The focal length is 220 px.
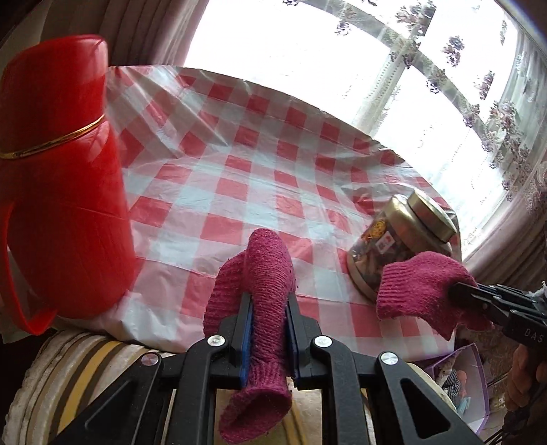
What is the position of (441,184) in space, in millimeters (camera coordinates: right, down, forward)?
(770, -190, 790)

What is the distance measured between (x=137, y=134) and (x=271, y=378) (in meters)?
0.420

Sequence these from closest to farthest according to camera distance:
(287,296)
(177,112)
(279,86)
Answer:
1. (287,296)
2. (177,112)
3. (279,86)

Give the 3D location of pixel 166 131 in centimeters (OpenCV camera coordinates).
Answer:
(-21.2, -18.9, 38.2)

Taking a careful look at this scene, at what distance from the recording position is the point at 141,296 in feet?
0.625

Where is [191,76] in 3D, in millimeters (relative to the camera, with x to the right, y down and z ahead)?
(-223, -415, 490)

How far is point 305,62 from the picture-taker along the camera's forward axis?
0.556 m

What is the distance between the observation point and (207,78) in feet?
1.655

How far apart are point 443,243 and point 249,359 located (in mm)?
309

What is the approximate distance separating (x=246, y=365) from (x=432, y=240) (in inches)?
11.18

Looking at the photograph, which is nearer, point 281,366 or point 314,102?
point 281,366

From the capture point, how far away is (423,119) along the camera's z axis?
0.643 metres

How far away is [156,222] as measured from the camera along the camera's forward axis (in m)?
0.270

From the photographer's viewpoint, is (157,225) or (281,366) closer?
(281,366)

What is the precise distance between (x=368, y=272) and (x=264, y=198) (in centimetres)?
22.3

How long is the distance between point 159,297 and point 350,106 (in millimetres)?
735

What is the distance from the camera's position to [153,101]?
0.351m

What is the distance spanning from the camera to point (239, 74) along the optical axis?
0.576m

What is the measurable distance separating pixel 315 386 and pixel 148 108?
46.5 centimetres

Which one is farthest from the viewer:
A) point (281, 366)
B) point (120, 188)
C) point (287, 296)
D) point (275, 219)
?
point (275, 219)

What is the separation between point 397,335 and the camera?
0.920 ft

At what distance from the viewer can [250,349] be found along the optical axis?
0.279 ft

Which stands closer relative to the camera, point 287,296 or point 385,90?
point 287,296
